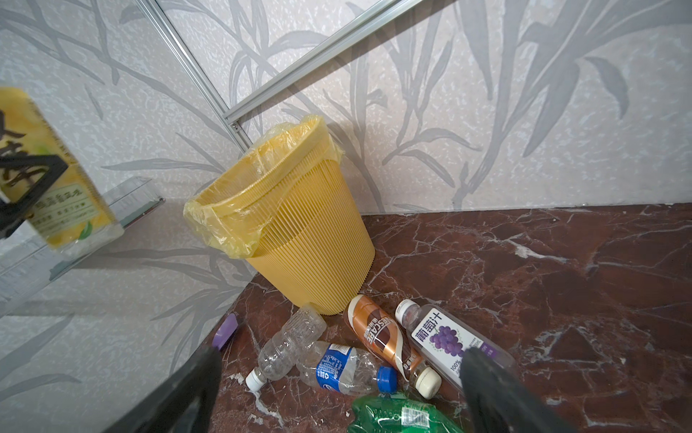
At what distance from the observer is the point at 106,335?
0.583 m

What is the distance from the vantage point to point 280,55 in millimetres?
555

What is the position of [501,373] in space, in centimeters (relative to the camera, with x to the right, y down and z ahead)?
(5.0, 4.4, 7.4)

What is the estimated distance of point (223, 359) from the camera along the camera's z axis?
563 millimetres

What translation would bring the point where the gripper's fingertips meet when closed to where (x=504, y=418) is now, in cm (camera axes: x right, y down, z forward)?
(4.9, 0.4, -2.4)

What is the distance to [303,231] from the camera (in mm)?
390

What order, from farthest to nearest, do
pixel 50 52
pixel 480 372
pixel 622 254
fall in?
pixel 50 52, pixel 622 254, pixel 480 372

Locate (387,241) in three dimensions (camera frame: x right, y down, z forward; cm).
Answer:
(11.9, 5.2, 57.9)

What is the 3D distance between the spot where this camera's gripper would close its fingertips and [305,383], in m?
0.371

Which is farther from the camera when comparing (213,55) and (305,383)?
(213,55)

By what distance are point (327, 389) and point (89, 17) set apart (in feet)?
2.959

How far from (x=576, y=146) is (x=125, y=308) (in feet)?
3.245

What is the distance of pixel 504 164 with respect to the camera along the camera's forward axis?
0.457 meters

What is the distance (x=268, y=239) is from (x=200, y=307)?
0.519m

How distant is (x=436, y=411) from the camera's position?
276 mm

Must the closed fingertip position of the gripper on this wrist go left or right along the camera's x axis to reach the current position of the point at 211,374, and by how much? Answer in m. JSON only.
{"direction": "left", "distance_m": 0.044}

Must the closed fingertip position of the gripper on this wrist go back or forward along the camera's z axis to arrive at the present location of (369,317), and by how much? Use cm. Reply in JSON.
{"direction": "forward", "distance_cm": 28.6}

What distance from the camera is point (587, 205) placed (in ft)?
1.376

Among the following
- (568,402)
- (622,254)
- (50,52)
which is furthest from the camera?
(50,52)

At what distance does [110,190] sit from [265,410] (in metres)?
0.592

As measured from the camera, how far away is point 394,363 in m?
0.339

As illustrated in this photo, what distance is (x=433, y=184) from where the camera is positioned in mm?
563

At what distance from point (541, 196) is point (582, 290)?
0.628 ft

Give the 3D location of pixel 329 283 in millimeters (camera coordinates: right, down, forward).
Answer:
(-13, 114, 452)

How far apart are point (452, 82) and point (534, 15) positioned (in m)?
0.119

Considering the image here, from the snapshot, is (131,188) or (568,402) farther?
(131,188)

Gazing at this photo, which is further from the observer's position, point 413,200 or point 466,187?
point 413,200
